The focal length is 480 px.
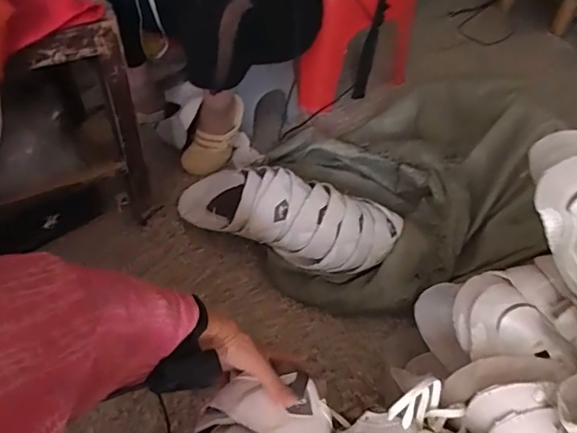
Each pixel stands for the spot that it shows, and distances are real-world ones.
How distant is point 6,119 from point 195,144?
1.284ft

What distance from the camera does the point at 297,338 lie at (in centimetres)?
92.2

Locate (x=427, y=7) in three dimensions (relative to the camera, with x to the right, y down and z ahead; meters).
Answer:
(0.528, -0.792, 1.836)

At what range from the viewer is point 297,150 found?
116.2 cm

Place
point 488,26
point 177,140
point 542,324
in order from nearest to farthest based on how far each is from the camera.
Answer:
point 542,324 → point 177,140 → point 488,26

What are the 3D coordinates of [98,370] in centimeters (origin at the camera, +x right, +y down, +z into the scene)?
(-14.6, 11.9, 37.4)

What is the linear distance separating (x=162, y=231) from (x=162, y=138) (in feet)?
0.842

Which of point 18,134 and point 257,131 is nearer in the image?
point 18,134

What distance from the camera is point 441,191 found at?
1045 millimetres

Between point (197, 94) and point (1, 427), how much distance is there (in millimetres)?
915

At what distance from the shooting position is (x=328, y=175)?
1.195 meters

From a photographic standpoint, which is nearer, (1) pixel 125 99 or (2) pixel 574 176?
(2) pixel 574 176

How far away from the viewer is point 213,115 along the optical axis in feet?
3.555

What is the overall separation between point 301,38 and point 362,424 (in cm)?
86.2

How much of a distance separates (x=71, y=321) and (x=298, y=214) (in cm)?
63.0

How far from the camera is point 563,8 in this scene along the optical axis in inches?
67.51

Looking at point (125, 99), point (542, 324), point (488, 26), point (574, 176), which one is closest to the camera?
point (574, 176)

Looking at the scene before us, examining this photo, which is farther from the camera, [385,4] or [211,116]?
[385,4]

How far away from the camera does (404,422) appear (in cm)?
50.0

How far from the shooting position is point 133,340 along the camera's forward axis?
39.4 cm

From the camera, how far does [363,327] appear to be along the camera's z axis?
2.987 ft

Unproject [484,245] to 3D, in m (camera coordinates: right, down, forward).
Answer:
(0.390, 0.058, 0.961)

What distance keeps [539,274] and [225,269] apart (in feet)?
1.957
